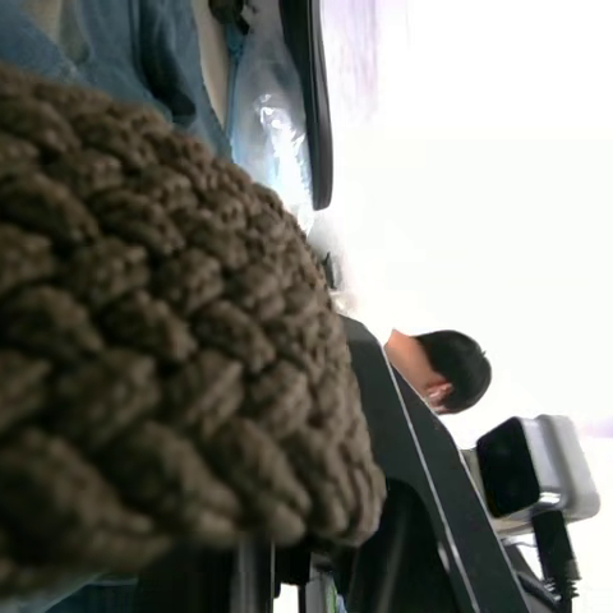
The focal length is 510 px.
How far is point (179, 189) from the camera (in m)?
0.063
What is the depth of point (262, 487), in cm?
5.3
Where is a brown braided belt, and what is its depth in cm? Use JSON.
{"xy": [105, 376], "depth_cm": 5.2}
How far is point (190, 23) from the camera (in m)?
0.422
